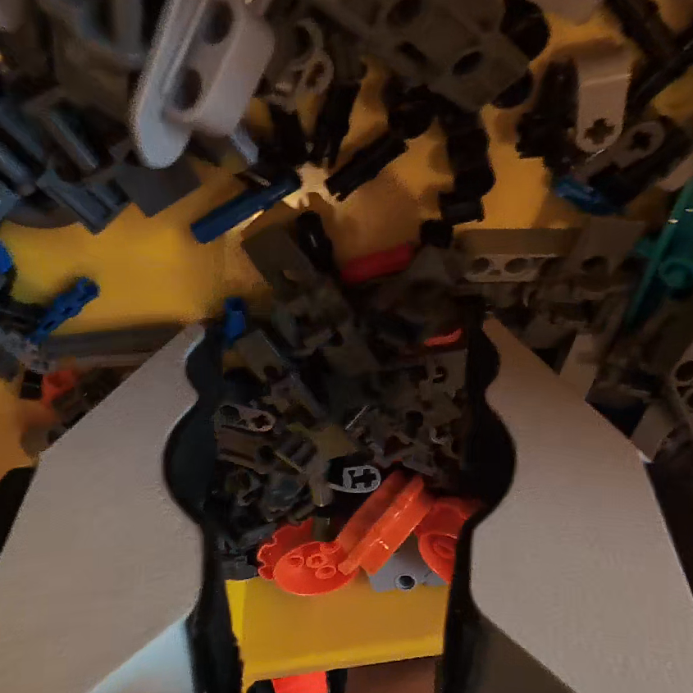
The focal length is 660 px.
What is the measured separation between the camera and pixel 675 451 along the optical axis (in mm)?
147

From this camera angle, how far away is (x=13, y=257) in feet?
0.448

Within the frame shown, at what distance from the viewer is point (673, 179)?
0.121 meters

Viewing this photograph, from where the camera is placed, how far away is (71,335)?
15.4 cm

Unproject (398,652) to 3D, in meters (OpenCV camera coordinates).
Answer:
(0.018, 0.106, 0.222)

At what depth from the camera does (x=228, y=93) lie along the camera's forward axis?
80 millimetres

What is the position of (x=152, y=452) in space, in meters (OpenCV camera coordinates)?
(-0.028, 0.016, 0.094)

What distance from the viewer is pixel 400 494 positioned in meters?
0.180

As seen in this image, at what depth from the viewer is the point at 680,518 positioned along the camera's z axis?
0.269 feet

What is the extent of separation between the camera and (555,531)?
8.0 cm

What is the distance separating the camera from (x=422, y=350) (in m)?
0.154
